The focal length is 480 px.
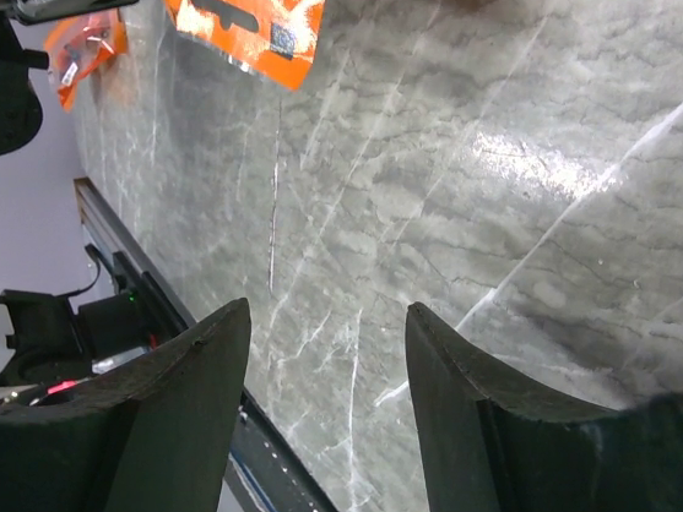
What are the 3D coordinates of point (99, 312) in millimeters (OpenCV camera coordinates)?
(-247, 58, 490)

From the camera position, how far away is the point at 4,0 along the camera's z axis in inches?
6.45

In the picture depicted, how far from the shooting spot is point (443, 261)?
17.3 centimetres

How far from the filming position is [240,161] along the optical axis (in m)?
0.279

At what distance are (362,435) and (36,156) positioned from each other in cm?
63.5

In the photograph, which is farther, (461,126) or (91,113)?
(91,113)

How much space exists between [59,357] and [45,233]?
0.344m

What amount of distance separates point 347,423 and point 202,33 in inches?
7.78

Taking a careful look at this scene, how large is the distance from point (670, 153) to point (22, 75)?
290mm

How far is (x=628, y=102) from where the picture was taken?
0.113m

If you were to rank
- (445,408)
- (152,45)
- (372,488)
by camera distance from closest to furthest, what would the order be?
(445,408) < (372,488) < (152,45)

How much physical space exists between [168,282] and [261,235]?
0.721ft

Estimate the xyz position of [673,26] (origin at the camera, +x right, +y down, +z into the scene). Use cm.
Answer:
(7.2, -5.0, 10.3)

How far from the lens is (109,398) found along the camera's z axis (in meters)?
0.076

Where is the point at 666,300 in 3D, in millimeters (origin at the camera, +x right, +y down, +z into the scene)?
(80, 11, 118)

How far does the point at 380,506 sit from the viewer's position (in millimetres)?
250

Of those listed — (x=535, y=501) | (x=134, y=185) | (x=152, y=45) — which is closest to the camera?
(x=535, y=501)

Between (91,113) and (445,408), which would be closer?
(445,408)

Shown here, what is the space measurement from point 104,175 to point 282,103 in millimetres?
423

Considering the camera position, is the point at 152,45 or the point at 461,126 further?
the point at 152,45

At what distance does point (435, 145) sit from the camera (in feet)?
0.533

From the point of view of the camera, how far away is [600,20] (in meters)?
0.114

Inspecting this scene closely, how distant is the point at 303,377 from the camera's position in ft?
0.932
